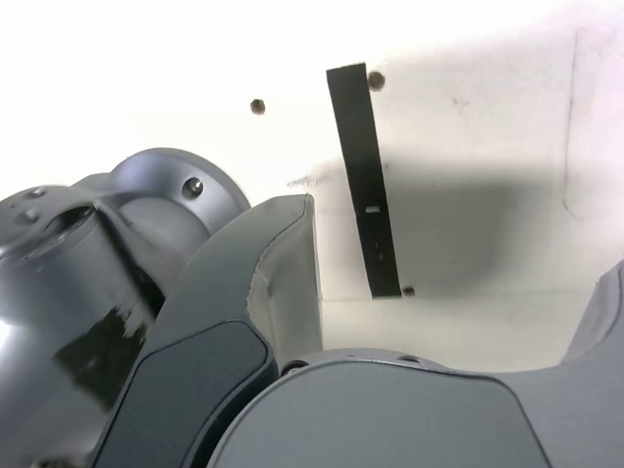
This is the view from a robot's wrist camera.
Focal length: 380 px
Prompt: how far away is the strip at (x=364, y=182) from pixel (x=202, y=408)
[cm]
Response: 17.5

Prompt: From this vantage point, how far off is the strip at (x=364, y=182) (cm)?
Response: 22.0

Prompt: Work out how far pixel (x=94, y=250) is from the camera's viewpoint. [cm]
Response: 16.4

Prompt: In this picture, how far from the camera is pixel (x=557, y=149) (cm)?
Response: 19.1

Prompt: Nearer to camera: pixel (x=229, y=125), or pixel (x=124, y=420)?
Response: pixel (x=124, y=420)

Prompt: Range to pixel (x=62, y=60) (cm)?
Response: 21.6

